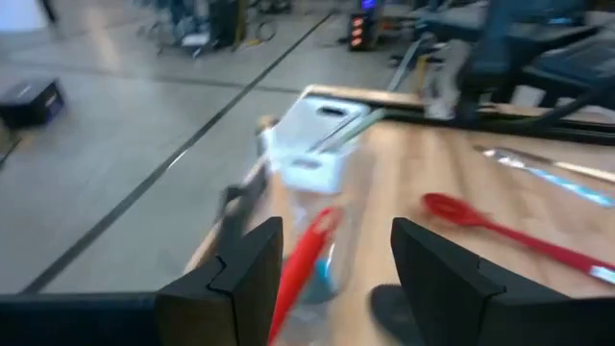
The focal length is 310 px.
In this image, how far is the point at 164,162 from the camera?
6.910 feet

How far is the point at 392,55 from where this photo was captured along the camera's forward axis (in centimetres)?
412.9

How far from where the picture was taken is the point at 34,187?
1881 millimetres

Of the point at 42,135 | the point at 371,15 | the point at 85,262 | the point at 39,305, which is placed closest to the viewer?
the point at 39,305

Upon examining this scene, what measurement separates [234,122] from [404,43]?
3.091 m

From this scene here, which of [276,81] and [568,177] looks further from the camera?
[276,81]

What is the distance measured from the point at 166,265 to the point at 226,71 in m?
2.622

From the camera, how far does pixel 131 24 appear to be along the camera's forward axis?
4.988 m

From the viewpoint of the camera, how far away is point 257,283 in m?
0.073

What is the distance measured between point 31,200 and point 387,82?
10.293 ft

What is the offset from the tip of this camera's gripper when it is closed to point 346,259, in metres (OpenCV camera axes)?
(0.037, 0.089, 0.297)

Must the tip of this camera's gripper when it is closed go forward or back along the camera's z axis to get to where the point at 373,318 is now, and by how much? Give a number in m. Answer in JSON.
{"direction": "forward", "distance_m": 0.226}

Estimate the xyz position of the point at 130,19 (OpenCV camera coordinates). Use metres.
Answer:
(-2.999, -2.601, 5.127)

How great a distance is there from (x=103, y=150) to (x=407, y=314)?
2.507 meters

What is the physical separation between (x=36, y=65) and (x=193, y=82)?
1.949 metres

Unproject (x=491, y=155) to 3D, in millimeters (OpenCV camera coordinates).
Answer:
(358, -41, 612)

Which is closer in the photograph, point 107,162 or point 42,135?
point 107,162

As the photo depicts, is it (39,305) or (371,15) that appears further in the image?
(371,15)

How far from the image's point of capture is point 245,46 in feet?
14.153

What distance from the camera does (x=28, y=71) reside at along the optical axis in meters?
3.392

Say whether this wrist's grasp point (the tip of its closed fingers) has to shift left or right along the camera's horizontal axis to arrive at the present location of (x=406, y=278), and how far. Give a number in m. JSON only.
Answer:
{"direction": "right", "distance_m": 0.019}

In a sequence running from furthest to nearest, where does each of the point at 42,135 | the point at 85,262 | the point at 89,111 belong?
the point at 89,111 → the point at 42,135 → the point at 85,262

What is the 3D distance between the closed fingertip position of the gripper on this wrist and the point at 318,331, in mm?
260

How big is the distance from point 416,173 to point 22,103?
3.001m

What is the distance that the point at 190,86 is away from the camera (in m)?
3.168

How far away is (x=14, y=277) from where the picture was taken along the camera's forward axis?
4.551 ft

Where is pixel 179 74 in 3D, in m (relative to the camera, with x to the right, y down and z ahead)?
(-1.452, -1.123, 3.430)
